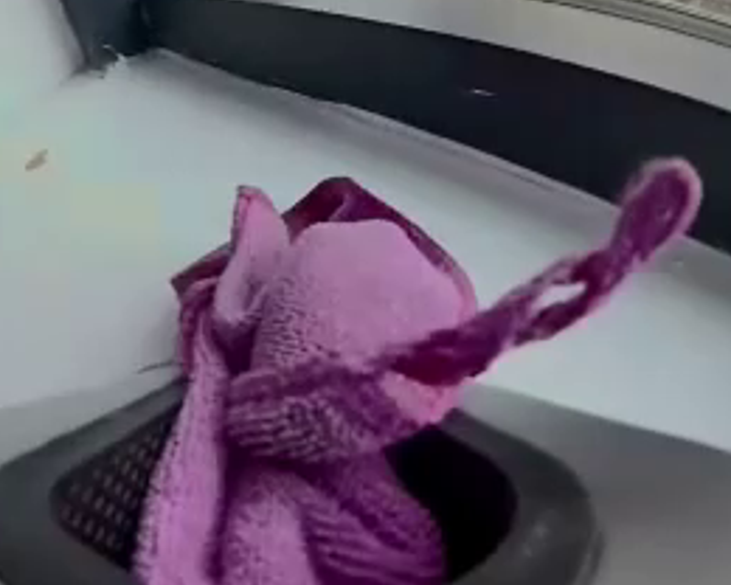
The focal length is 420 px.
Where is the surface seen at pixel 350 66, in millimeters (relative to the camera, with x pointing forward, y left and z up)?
(179, 5, 104)

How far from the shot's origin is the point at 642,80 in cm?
11.8

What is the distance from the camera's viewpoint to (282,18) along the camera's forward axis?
0.180 meters

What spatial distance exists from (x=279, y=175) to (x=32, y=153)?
0.166 m

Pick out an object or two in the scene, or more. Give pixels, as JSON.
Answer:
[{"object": "purple cloth", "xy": [299, 504]}]

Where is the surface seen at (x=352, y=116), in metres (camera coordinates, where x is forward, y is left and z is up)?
(0.198, 0.005, 0.086)

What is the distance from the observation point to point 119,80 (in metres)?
0.243

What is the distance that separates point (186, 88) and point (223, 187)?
106 millimetres

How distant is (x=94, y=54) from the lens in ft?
0.786

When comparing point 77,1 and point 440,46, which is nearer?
point 440,46

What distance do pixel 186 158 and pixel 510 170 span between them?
0.150 m

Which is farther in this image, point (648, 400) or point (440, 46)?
point (440, 46)

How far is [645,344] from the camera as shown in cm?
12.9

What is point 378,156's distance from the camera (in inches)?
7.18

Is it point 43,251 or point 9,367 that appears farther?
point 43,251

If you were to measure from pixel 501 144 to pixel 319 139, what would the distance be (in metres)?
0.084

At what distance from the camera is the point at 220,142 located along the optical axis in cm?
19.5

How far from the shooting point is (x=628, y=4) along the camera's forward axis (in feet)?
0.505
